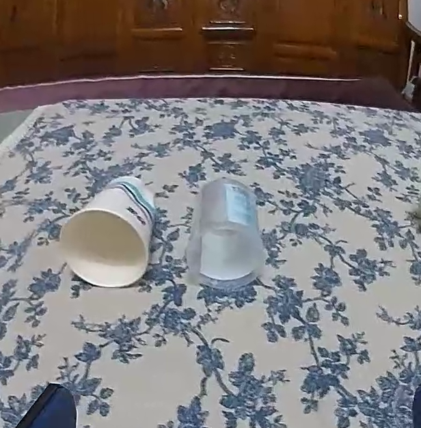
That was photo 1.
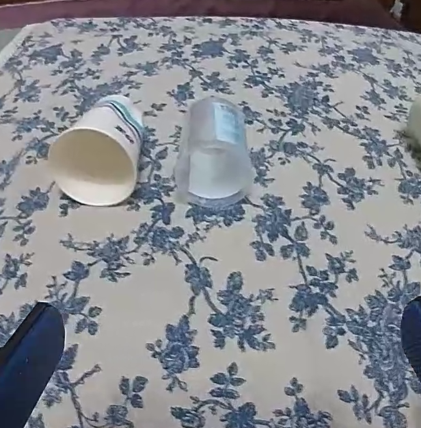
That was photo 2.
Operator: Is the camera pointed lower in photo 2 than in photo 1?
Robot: yes
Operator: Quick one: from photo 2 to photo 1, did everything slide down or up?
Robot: down
